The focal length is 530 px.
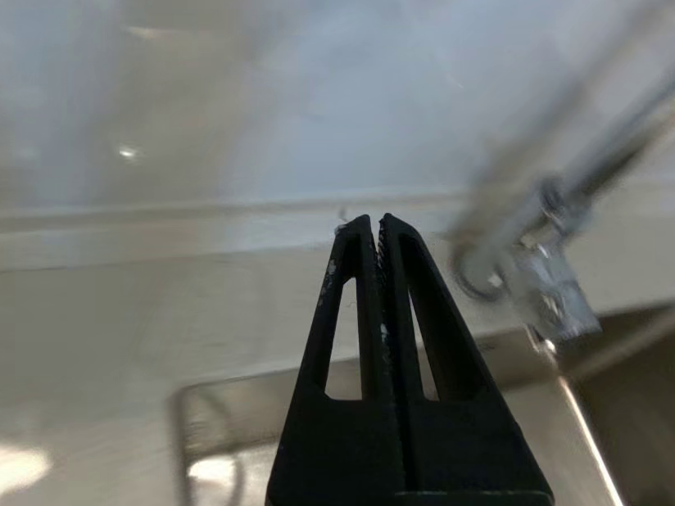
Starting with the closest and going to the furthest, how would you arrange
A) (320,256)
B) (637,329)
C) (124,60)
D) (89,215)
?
(124,60)
(89,215)
(320,256)
(637,329)

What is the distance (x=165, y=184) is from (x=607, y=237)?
0.418 meters

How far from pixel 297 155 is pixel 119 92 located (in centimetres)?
11.2

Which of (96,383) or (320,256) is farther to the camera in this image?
(320,256)

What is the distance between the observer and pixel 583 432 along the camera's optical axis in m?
0.623

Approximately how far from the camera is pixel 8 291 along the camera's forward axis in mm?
323

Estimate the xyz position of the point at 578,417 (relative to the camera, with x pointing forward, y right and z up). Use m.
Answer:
(0.634, 0.287, -0.196)

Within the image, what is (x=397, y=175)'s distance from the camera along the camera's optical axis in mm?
380

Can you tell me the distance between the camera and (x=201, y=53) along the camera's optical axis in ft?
0.823

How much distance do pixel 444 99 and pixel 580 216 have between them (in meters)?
0.116

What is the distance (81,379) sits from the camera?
30.9 cm

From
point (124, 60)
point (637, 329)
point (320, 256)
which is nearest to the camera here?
point (124, 60)

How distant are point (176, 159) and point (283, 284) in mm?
126

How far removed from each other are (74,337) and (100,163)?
11.0 centimetres

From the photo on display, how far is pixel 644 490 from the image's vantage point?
575 millimetres

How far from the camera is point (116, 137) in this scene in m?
0.279

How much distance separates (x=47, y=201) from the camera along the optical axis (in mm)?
303

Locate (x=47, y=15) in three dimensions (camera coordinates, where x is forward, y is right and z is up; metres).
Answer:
(0.216, -0.119, 0.097)

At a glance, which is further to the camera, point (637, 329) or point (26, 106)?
point (637, 329)

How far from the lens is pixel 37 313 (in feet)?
1.054

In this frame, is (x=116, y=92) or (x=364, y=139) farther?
(x=364, y=139)

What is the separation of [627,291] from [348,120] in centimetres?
33.0

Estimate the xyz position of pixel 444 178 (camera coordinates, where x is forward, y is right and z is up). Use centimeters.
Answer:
(39.8, 7.9, 5.6)
